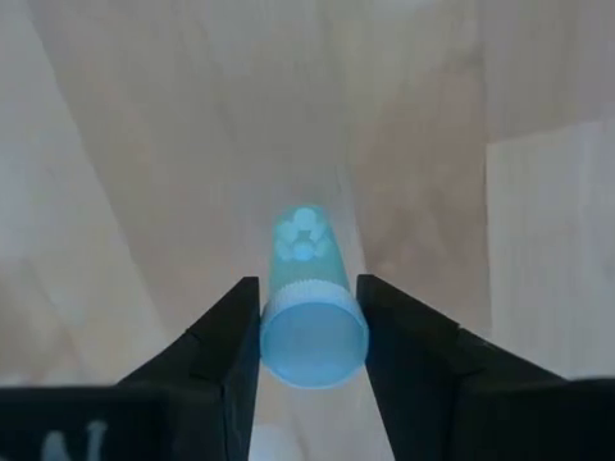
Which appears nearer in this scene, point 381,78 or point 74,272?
point 381,78

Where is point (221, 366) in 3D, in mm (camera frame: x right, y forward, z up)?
(-13, 62, -21)

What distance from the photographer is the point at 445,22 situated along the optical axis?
0.433 feet

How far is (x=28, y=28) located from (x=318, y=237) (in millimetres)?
120

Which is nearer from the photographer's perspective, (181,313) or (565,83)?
(565,83)

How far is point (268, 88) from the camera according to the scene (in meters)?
0.14

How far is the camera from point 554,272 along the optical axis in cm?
17.0

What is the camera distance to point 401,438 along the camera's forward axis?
8.1cm

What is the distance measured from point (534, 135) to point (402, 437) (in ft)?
0.38

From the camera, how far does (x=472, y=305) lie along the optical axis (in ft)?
0.58

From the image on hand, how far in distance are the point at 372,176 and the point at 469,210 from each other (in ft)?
0.13

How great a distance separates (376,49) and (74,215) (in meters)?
0.13

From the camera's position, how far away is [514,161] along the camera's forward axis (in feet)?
0.50

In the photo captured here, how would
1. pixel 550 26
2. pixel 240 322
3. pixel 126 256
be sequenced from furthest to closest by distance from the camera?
pixel 126 256 → pixel 550 26 → pixel 240 322

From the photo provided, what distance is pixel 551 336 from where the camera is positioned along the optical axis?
18.3cm

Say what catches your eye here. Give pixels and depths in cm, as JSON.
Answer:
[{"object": "pale bottle", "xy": [309, 314], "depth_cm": 9.0}]

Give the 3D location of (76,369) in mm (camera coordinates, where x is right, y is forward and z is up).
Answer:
(-114, 194, -69)

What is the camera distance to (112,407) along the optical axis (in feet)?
0.11
